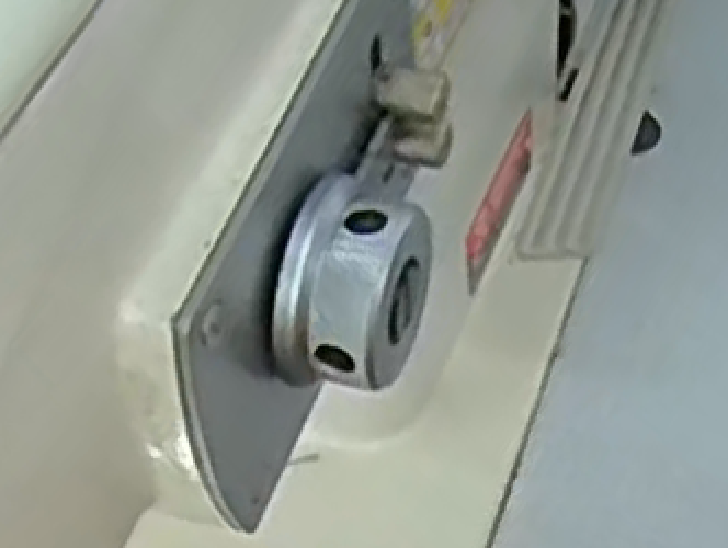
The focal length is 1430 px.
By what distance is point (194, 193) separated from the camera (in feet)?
0.76

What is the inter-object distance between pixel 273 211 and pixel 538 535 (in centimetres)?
16.2

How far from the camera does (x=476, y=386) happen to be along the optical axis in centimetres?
40.8

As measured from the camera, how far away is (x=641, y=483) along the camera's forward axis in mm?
383

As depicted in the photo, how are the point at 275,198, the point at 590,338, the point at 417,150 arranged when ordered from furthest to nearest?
the point at 590,338
the point at 417,150
the point at 275,198

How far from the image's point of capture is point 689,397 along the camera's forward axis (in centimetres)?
39.9

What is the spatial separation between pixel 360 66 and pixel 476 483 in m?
0.15

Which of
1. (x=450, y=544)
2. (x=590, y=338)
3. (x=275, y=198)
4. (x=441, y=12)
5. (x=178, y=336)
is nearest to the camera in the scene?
(x=178, y=336)

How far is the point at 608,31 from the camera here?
0.40 meters

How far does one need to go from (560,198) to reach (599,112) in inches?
1.17

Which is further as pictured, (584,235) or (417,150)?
(584,235)

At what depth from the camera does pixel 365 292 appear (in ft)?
0.81

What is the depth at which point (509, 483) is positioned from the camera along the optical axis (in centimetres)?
38.5

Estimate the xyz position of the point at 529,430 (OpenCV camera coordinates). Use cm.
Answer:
(4.6, 4.4, 39.6)

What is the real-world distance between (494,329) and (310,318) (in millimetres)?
179

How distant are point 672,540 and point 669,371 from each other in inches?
2.11

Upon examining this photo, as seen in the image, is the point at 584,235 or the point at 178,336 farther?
the point at 584,235

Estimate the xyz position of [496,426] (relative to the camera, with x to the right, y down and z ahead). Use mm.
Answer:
(37, 43, 398)

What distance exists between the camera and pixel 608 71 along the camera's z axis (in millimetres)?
381

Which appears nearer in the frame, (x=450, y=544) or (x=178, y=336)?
(x=178, y=336)

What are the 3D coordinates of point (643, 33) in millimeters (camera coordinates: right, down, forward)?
(76, -65, 389)

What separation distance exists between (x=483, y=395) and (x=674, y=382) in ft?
0.18

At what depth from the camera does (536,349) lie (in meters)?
0.41
